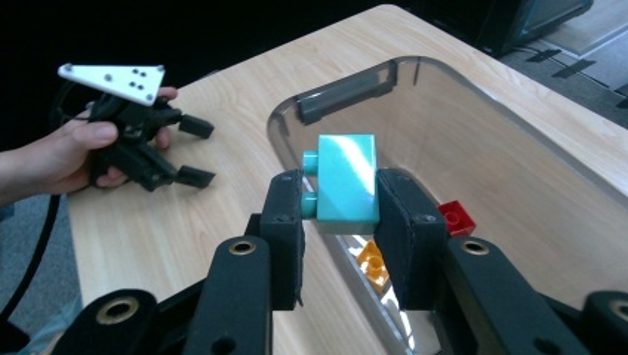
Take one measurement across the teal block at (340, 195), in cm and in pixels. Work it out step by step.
Physical size ≈ 3.2 cm
Edges: (340, 135), (340, 234)
Size in pixels = 234 - 135 = 99 px
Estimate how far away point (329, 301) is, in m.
0.289
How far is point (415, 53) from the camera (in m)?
0.498
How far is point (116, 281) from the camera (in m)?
0.319
